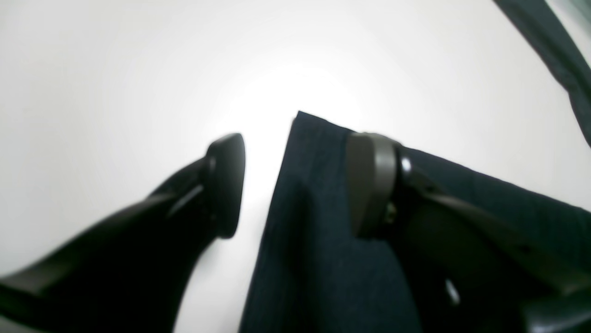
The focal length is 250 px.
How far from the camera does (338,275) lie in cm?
15.8

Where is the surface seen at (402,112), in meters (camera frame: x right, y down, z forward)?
(0.083, -0.046, 0.203)

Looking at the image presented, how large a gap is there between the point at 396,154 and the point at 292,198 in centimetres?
9.0

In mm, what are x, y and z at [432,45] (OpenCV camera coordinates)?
(122, -114, 230)

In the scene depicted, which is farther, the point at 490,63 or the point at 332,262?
the point at 490,63

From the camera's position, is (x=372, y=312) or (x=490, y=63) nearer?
(x=372, y=312)

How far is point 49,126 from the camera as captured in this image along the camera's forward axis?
0.460 feet

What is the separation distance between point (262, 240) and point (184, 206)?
0.086 metres

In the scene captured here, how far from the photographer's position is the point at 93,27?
0.526 ft

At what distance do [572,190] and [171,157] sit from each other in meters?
0.342

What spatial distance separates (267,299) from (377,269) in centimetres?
7.3

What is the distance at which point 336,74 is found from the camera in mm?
197

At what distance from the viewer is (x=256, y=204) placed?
0.158 m

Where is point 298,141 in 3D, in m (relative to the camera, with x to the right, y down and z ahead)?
(-0.001, -0.019, 0.173)

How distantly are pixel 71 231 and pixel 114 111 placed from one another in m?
0.071

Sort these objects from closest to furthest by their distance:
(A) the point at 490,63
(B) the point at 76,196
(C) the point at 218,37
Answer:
(B) the point at 76,196 < (C) the point at 218,37 < (A) the point at 490,63

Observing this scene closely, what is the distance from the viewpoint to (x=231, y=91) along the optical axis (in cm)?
17.2

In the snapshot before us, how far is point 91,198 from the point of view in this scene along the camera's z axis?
5.38 inches

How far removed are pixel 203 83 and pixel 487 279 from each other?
0.578 ft

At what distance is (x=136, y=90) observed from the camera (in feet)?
0.515

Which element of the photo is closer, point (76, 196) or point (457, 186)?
point (76, 196)

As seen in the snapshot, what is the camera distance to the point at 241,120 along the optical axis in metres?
0.169

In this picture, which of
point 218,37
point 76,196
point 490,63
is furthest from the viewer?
point 490,63
